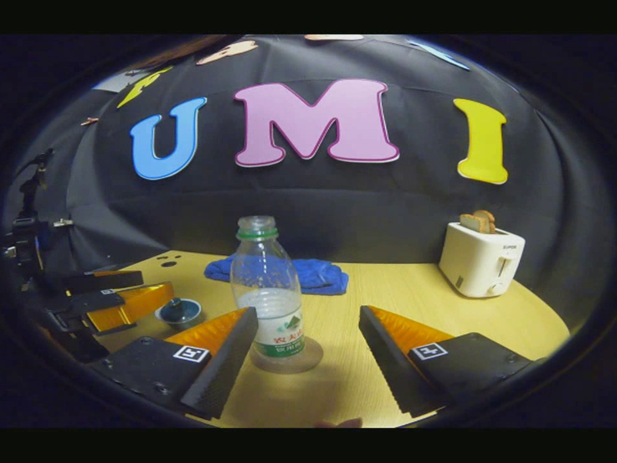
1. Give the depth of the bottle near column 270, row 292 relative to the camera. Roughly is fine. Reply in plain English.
Along the camera's viewing axis, the bottle near column 270, row 292 is 7 inches out.
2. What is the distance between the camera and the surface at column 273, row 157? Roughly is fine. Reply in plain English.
The surface at column 273, row 157 appears at a camera distance of 19 inches.
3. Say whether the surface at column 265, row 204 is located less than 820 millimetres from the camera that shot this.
Yep.
